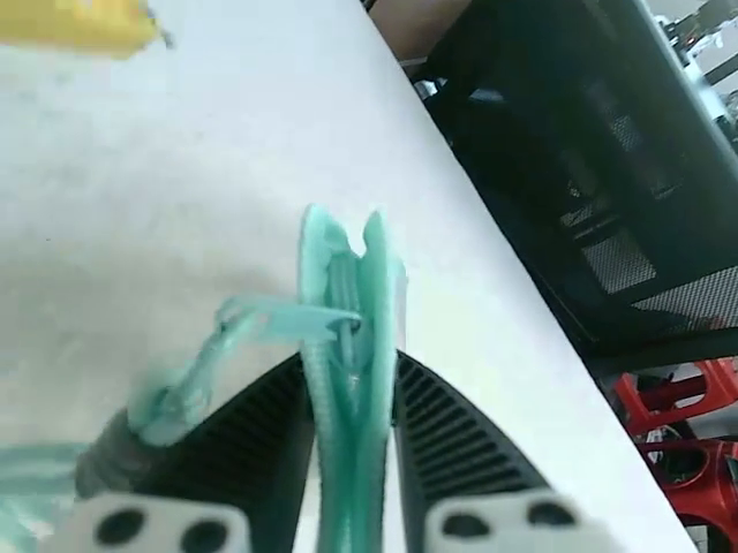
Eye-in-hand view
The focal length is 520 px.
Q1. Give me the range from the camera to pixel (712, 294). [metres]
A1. Depth: 0.50 metres.

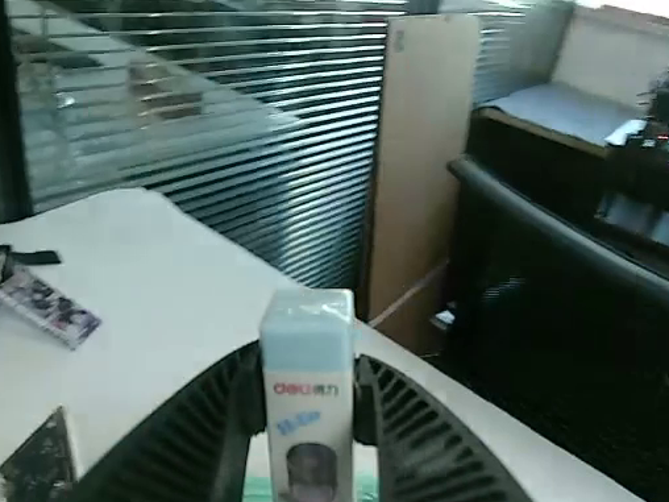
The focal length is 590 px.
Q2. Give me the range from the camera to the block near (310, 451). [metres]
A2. Depth: 0.13 metres.

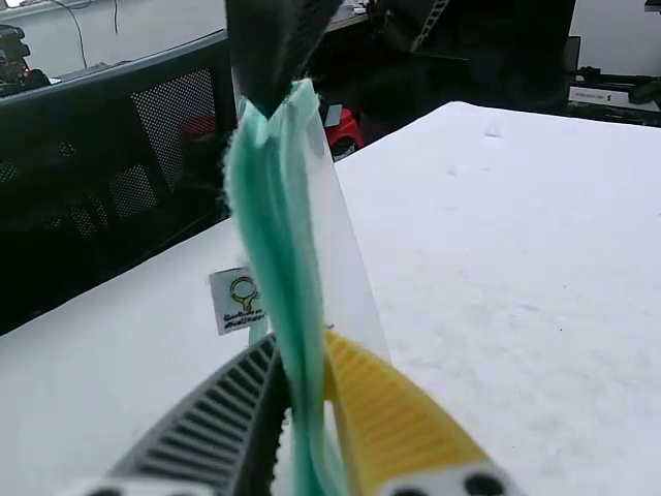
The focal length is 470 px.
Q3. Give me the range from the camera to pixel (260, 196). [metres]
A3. Depth: 0.13 metres.

